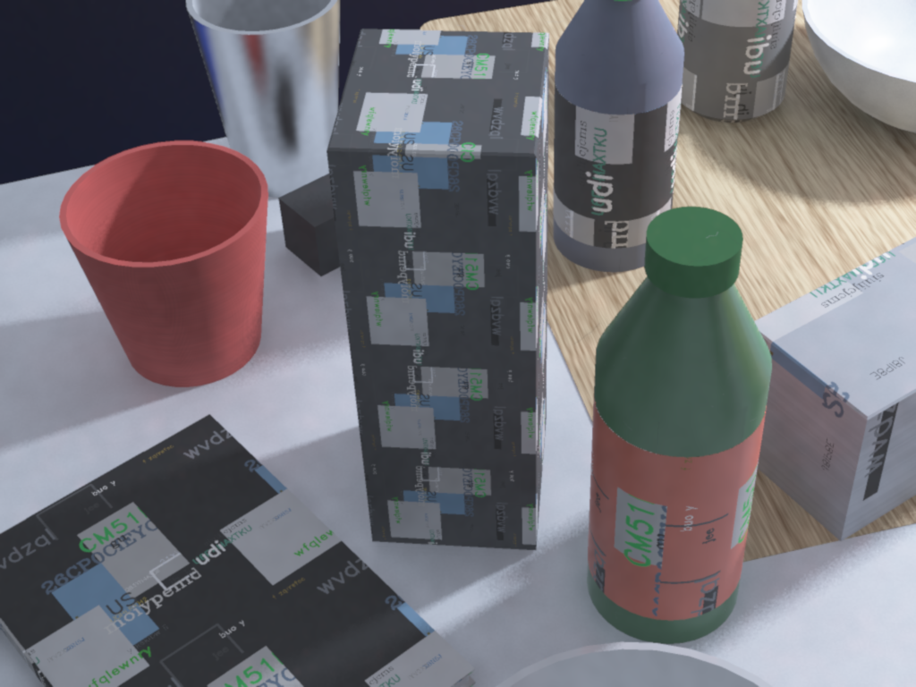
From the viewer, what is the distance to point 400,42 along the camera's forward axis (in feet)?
1.671

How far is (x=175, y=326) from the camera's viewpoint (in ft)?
2.072

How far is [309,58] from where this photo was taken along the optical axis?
0.711 m

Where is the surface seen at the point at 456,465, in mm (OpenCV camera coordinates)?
(-1, 47, 558)

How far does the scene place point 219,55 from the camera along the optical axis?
0.707m

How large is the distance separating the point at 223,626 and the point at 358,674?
0.188 feet

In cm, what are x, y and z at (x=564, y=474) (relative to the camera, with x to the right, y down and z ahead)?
(4.5, 5.5, 61.8)

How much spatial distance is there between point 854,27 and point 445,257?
1.445 feet

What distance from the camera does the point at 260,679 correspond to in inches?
21.14

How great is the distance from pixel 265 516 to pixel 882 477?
24.6 centimetres

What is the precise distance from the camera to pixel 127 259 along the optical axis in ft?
2.230

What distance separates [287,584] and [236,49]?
10.64 inches

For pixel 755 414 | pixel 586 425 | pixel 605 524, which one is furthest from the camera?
pixel 586 425

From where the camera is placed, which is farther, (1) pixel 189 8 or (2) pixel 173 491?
(1) pixel 189 8

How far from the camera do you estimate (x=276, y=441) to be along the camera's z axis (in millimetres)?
639

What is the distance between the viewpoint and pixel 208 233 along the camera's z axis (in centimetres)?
68.7
